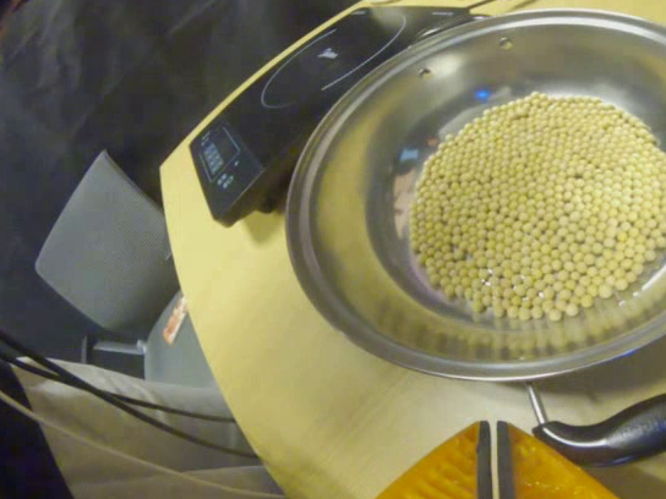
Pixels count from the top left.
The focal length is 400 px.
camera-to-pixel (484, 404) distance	18 cm.
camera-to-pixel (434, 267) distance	23 cm.
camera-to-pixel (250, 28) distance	88 cm.
